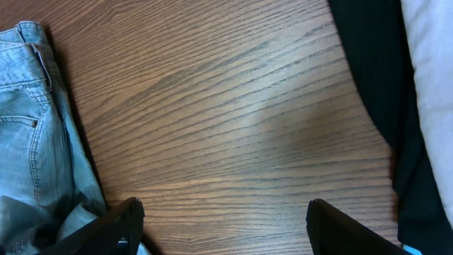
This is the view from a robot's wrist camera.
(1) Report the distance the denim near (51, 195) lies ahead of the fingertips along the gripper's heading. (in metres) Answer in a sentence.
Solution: The along-axis distance from the fingertips to the denim near (51, 195) works out to 0.156 metres.
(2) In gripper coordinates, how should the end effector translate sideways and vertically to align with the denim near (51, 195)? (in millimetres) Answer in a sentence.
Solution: In the tool frame, pointing the fingers straight at the denim near (51, 195) calls for a shift of 223 millimetres to the left and 130 millimetres down.
